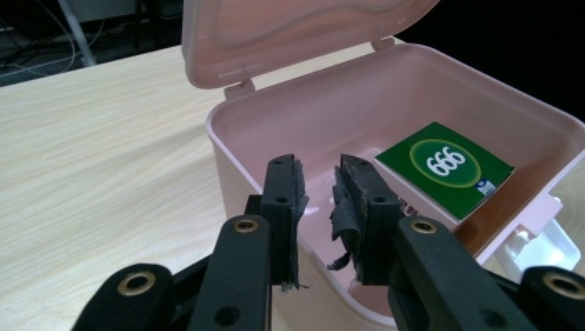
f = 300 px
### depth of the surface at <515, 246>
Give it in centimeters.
14.3 centimeters

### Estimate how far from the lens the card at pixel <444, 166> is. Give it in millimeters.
233 millimeters

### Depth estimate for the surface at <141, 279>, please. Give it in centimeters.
5.9 centimeters

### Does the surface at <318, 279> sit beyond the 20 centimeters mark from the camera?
no

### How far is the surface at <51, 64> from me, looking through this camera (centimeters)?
152.3 centimeters

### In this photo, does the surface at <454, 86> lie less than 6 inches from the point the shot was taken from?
no

